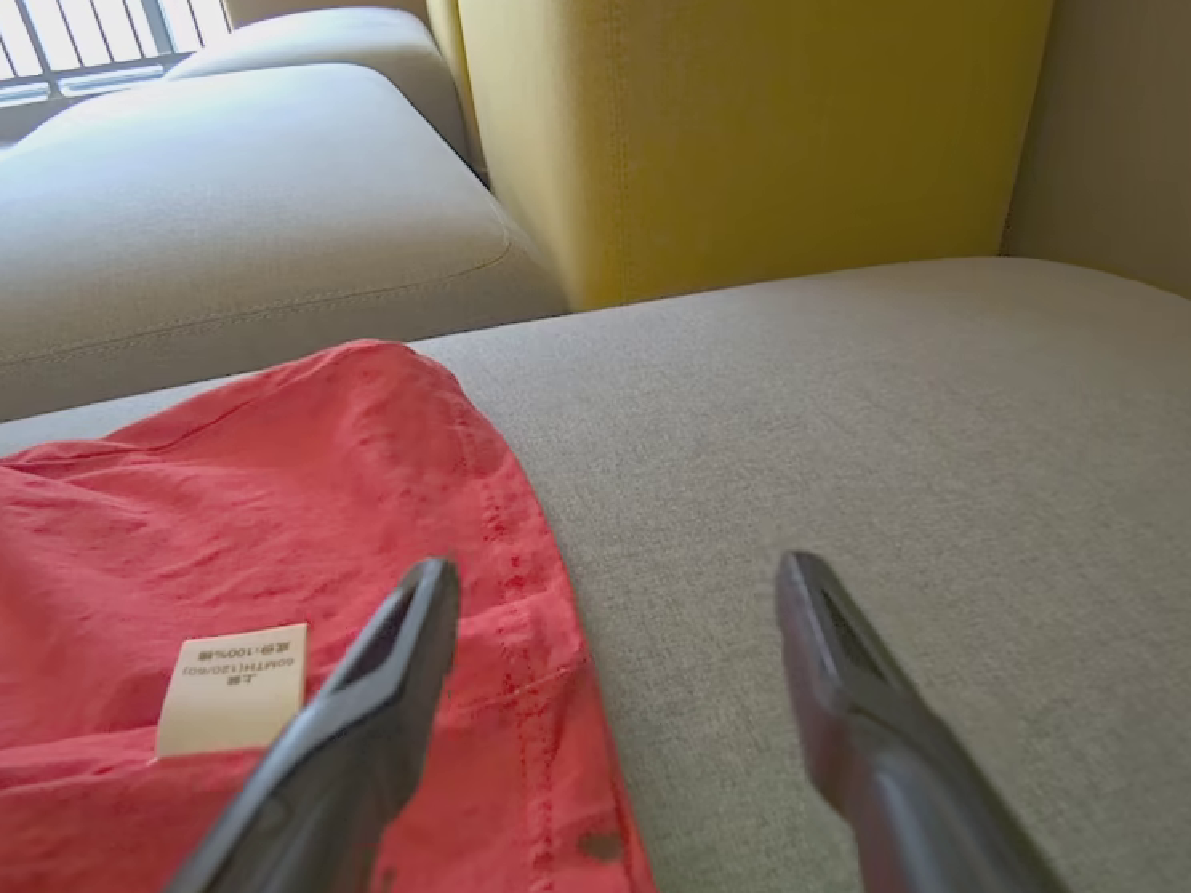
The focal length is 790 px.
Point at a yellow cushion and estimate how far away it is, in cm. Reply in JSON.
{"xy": [748, 61], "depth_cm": 46.0}
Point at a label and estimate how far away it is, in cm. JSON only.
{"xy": [231, 692], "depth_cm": 15.8}
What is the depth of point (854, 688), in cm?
8.0
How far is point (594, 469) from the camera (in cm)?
24.7
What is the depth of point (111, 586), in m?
0.20
